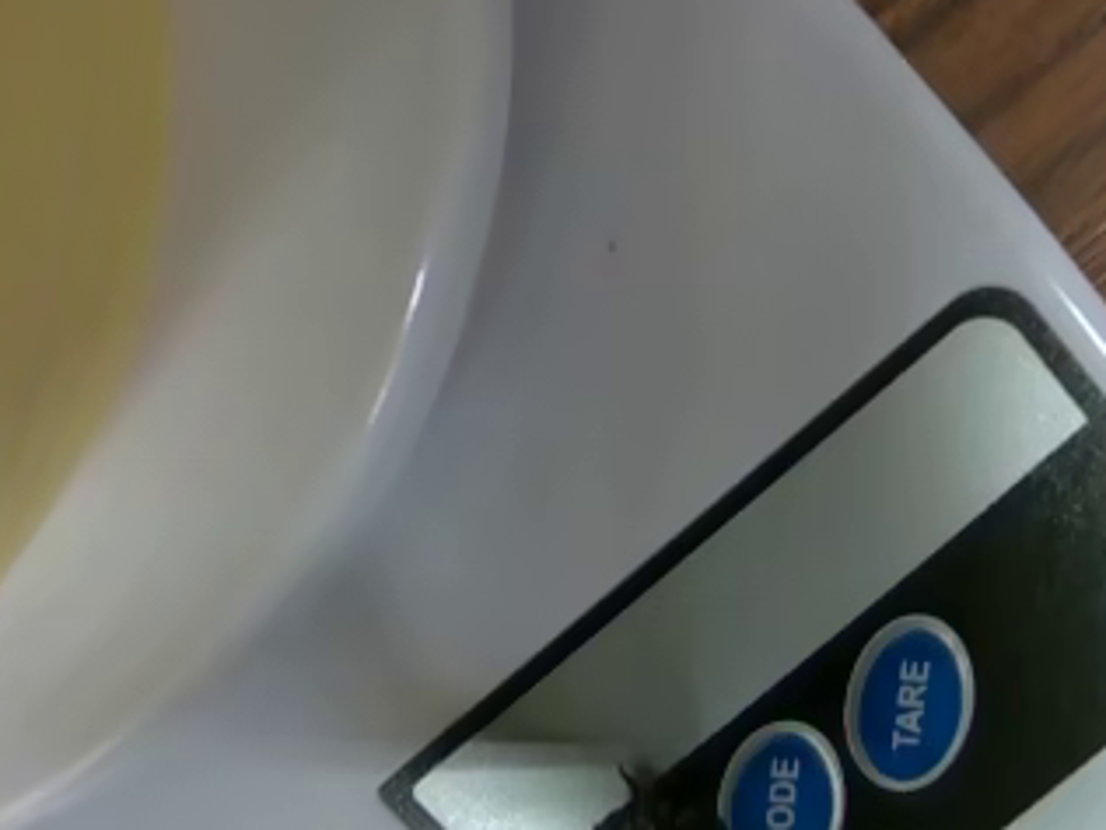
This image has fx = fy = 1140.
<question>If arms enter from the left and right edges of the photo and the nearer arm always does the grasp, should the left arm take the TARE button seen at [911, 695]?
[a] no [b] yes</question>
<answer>a</answer>
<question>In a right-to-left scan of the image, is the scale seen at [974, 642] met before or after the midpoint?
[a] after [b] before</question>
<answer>b</answer>
